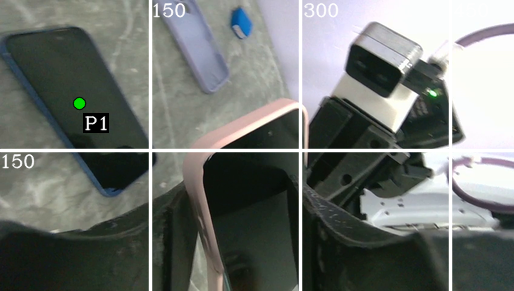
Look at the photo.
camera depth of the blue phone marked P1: 22.4 cm
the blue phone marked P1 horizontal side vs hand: left
